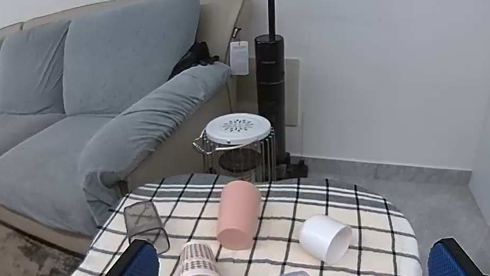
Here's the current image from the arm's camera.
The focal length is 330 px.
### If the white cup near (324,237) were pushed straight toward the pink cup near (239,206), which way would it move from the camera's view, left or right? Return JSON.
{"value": "left"}

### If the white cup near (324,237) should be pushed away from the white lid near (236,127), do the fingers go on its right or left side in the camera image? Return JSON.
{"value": "left"}

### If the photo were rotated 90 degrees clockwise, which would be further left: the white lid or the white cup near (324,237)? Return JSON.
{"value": "the white cup"}

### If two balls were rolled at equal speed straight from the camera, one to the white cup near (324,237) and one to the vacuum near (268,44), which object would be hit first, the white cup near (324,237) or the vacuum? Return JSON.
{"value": "the white cup"}

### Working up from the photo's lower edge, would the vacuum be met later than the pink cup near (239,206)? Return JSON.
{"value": "yes"}

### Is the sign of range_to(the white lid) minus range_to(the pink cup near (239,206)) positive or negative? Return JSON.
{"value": "positive"}

